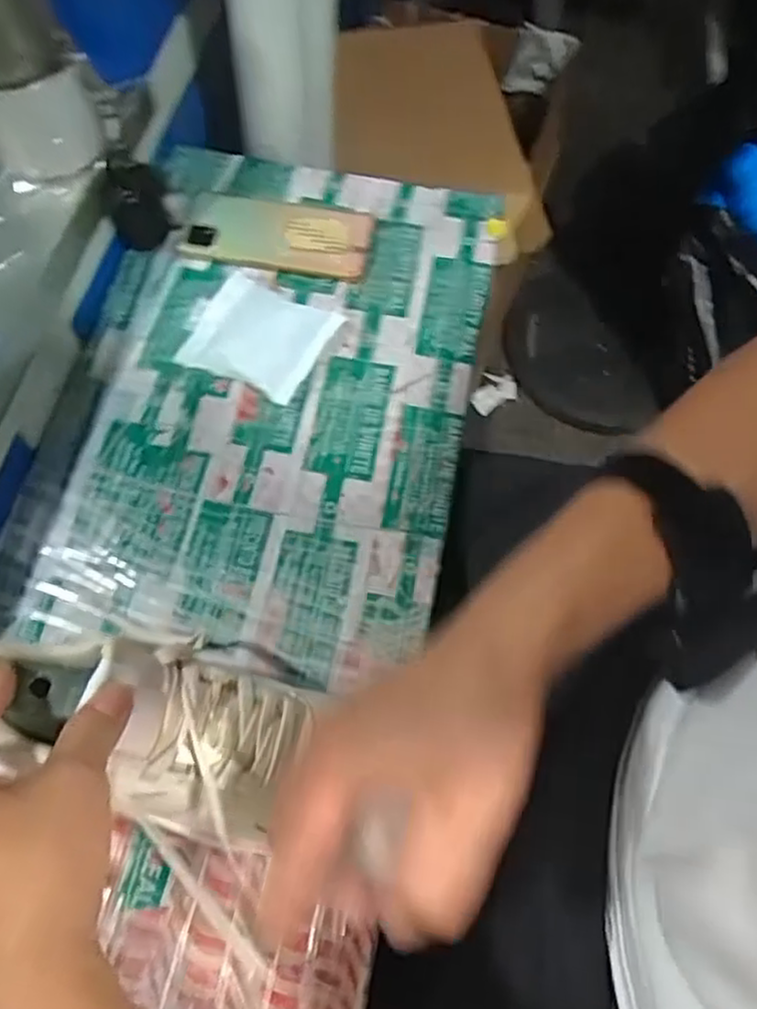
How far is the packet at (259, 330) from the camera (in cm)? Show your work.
Edges: (200, 312), (317, 362)
Physical size parallel to the image plane ~ 10.5 cm
Size in pixels = sqrt((317 - 200)**2 + (362 - 312)**2) = 127 px
Focal length ~ 710 px
Depth = focal length * physical size / size in pixels = 710 * 10.5 / 127 = 58.7 cm
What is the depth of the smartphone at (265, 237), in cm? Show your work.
Edges: (187, 224), (369, 249)
Physical size parallel to the image plane ~ 16.5 cm
Size in pixels = sqrt((369 - 187)**2 + (249 - 224)**2) = 184 px
Depth = focal length * physical size / size in pixels = 710 * 16.5 / 184 = 63.7 cm
